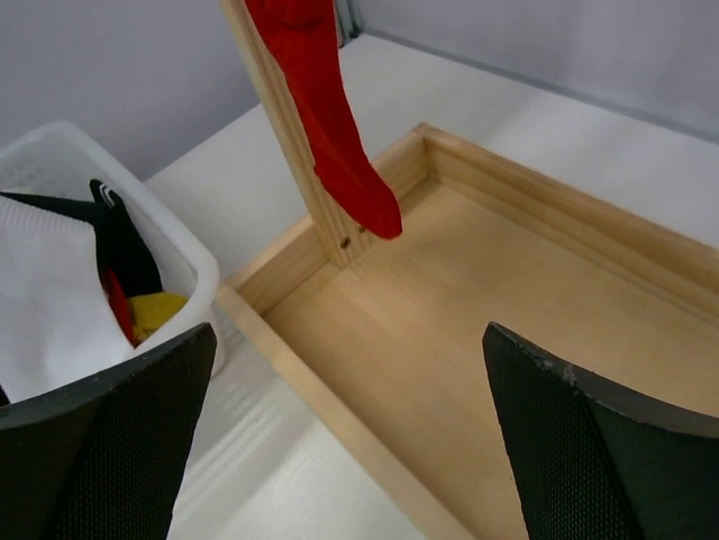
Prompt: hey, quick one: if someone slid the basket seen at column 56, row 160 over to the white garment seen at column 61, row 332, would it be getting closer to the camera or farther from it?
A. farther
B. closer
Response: B

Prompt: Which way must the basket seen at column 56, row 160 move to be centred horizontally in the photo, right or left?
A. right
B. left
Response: A

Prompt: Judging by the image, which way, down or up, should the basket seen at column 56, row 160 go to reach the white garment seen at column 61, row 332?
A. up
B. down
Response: B

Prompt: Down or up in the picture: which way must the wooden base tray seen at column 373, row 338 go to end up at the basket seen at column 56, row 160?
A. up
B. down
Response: A

